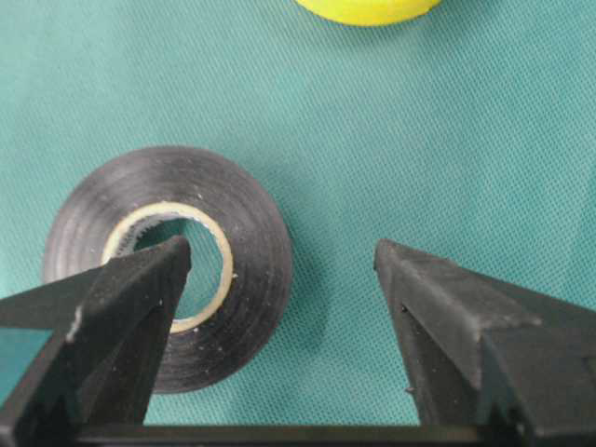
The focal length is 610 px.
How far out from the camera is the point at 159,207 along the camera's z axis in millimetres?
163

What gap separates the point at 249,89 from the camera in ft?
0.626

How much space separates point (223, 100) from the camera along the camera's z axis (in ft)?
0.625

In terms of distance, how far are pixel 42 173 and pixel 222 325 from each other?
7.7 centimetres

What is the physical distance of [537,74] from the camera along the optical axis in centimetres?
19.2

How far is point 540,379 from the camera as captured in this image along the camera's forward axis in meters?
0.079

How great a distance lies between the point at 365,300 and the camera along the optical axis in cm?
18.4

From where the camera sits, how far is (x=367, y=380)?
7.13 inches

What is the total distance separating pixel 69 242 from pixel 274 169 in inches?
2.53

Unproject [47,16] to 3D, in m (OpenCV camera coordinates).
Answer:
(-0.079, -0.069, 0.193)

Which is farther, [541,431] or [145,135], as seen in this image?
[145,135]

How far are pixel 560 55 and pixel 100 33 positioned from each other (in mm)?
147

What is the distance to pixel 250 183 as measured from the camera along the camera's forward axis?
164mm

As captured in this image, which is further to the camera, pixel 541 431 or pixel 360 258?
pixel 360 258

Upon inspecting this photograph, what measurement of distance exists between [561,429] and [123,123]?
0.153m

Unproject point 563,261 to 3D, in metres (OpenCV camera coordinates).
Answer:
(0.083, 0.009, 0.185)

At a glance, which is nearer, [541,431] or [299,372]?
[541,431]

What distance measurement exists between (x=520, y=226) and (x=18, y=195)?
0.509 ft

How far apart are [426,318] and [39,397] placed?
2.82 inches

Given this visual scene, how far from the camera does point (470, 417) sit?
0.113 meters

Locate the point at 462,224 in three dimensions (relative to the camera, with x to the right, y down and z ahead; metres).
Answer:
(0.052, -0.002, 0.187)
